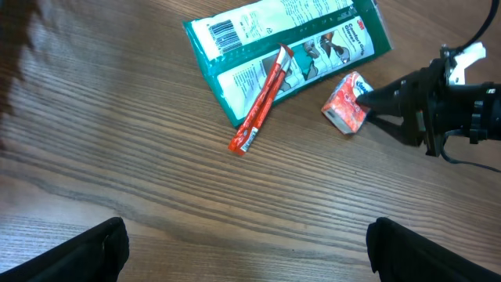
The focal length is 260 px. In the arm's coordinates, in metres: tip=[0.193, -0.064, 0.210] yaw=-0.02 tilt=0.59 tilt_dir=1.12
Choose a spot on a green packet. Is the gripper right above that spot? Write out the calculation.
Green packet: pixel (331, 30)
Where the gripper would land: (200, 181)
Error right in the picture ≈ 0.176 m
Error up in the picture ≈ 0.213 m
Picture right, in the arm's axes = (cos(yaw), sin(yaw)) = (cos(-0.02), sin(-0.02)) = (1.000, -0.020)
Picture up, in the arm's axes = (-sin(yaw), cos(yaw)) = (0.020, 1.000)
Move = error right × picture right + error up × picture up = 0.176 × (1.000, -0.020) + 0.213 × (0.020, 1.000) = (0.180, 0.209) m
New position = tip + move = (0.193, -0.064) + (0.180, 0.209) = (0.373, 0.145) m
Distance to move = √(0.180² + 0.209²) = 0.276 m
Lined up (within 0.02 m)? 0.276 ≥ 0.02, so no
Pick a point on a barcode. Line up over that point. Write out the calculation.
Barcode: pixel (225, 36)
Where the gripper would land: (200, 181)
Error right in the picture ≈ 0.023 m
Error up in the picture ≈ 0.179 m
Picture right, in the arm's axes = (cos(yaw), sin(yaw)) = (cos(-0.02), sin(-0.02)) = (1.000, -0.020)
Picture up, in the arm's axes = (-sin(yaw), cos(yaw)) = (0.020, 1.000)
Move = error right × picture right + error up × picture up = 0.023 × (1.000, -0.020) + 0.179 × (0.020, 1.000) = (0.027, 0.179) m
New position = tip + move = (0.193, -0.064) + (0.027, 0.179) = (0.220, 0.115) m
Distance to move = √(0.027² + 0.179²) = 0.181 m
Lined up already (within 0.02 m)? 0.181 ≥ 0.02, so no
